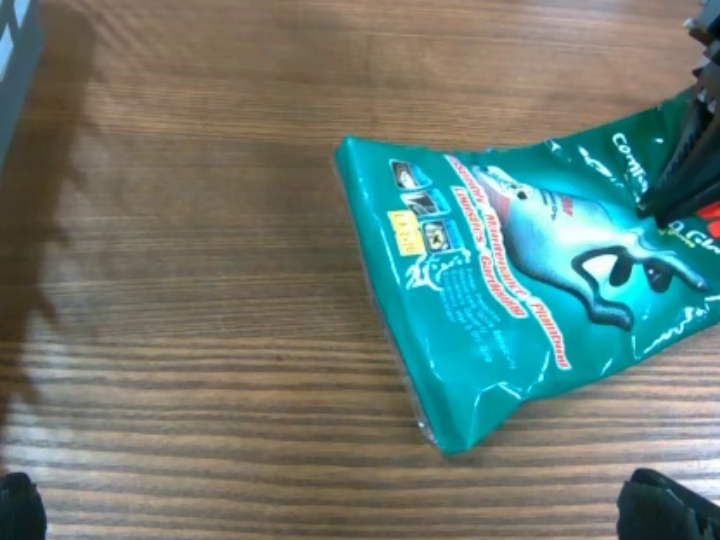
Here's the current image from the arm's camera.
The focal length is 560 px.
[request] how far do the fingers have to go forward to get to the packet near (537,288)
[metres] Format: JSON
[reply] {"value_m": 0.167}
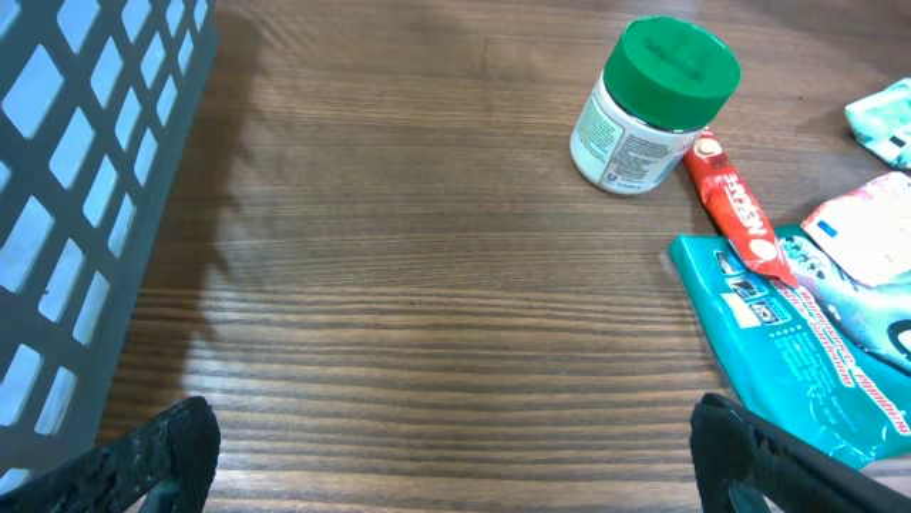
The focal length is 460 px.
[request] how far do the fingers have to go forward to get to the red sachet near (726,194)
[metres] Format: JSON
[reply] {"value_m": 0.208}
